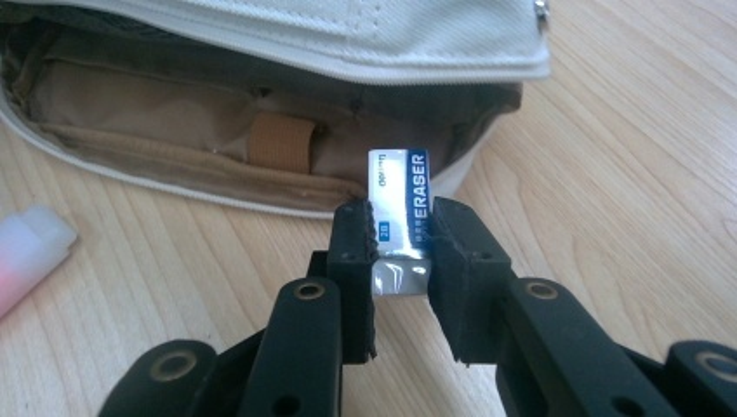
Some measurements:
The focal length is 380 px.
Input: What's the length of the vector from the surface at (329, 124) to the surface at (682, 105), in inches? Just the number.
Output: 5.9
Input: If I drew a straight line from the surface at (397, 113) to the surface at (395, 285), how long would it be, in inches? Just the number.
Output: 3.3
Input: What's the distance from my viewpoint to the surface at (329, 124), in inches? Just the number.
Output: 6.0
Input: Which one is more distant from the lens: the surface at (682, 105) or the surface at (247, 344)?
Output: surface at (682, 105)
Input: What's the camera's distance to the surface at (91, 329), in inches? Just the number.
Output: 5.2
